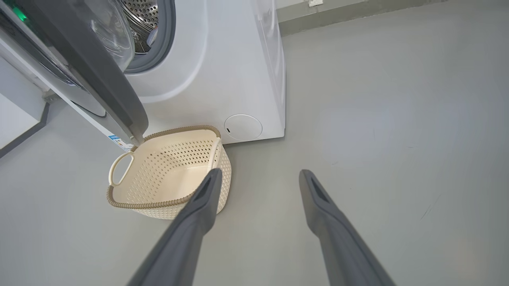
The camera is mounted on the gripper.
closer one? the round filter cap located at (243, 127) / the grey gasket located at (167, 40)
grey gasket
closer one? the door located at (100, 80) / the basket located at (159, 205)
door
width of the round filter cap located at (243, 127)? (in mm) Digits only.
104
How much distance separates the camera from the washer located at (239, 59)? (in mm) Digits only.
389
